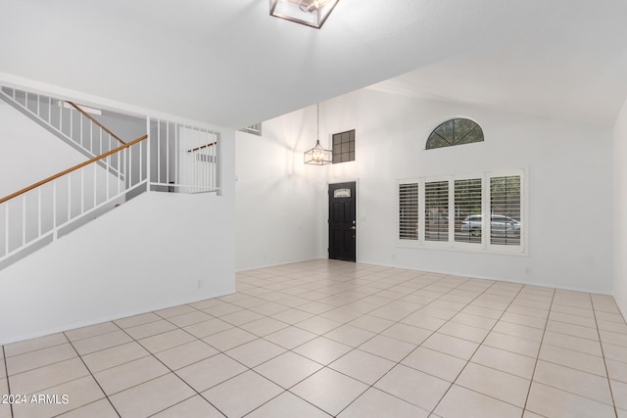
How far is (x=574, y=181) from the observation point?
16.0 ft

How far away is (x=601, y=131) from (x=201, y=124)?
20.8ft

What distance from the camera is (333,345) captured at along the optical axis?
291 cm

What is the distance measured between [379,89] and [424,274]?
4.32m

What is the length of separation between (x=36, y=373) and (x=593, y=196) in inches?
290

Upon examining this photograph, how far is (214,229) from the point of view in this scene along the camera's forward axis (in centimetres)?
457

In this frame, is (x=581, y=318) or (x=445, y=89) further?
(x=445, y=89)

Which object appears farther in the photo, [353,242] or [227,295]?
[353,242]

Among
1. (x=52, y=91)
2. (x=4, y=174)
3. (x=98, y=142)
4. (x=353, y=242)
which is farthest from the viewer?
(x=353, y=242)

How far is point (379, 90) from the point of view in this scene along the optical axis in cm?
708

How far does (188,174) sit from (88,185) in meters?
1.50

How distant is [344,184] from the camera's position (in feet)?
26.5

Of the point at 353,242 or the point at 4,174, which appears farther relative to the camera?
the point at 353,242

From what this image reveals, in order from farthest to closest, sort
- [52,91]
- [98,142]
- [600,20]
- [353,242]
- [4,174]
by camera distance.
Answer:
[353,242], [98,142], [4,174], [52,91], [600,20]

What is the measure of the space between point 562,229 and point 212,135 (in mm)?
6358

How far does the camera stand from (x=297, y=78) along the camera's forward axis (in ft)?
9.87

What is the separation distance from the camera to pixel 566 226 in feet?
16.3

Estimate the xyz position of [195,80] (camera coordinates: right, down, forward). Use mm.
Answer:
(-1234, -1341, 3055)

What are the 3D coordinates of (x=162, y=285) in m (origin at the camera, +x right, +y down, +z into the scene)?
(-2.07, 1.05, 4.00)

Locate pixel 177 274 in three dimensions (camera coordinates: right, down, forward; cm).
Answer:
(-193, 93, 416)

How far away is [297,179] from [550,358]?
250 inches

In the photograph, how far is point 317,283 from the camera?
5523 mm

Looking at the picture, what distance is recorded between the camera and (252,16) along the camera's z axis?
6.67 feet
